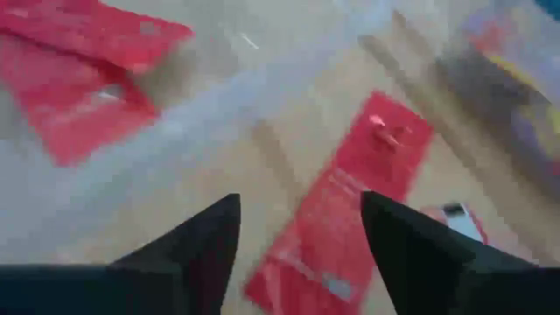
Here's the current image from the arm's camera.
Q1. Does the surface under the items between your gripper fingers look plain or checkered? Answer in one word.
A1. Plain

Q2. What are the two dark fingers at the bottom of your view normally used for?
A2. They are used for gripping and picking up objects.

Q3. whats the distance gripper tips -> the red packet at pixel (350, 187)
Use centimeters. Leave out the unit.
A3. 4.3

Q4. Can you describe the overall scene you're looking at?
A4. I'm looking down at a light tan surface with a red packet lying near my dark gripper fingers. More red items sit at the upper left by a translucent, plastic-looking edge, and some blurry multicoloured items are at the upper right. The whole picture is quite blurry.

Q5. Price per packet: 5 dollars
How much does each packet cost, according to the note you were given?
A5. Each packet costs 5 dollars.

